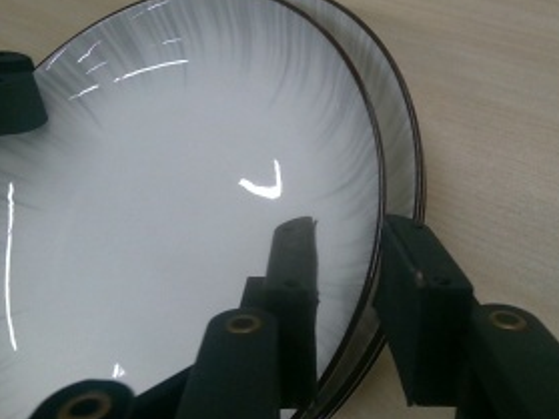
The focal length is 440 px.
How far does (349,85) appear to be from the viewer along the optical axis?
14.8cm

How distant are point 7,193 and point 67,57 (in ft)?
0.246

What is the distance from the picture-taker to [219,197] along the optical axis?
191 millimetres

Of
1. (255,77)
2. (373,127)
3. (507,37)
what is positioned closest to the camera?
(373,127)

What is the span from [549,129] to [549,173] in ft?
0.052

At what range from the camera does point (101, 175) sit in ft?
0.723

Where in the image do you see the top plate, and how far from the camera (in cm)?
(133, 199), 21.2 cm

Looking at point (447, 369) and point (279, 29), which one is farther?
point (279, 29)

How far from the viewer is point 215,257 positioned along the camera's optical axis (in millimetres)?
184

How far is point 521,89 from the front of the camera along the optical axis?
0.149 m

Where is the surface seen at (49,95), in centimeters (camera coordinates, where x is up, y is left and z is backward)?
(5.6, 11.3, -22.3)

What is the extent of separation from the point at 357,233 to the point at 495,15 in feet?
0.329

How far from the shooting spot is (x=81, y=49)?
21.6 cm

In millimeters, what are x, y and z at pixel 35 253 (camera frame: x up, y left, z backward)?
(-22, 121, -224)

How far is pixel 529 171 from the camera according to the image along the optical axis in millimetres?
140

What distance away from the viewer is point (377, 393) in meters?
0.145

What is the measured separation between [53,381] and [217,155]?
0.404 ft
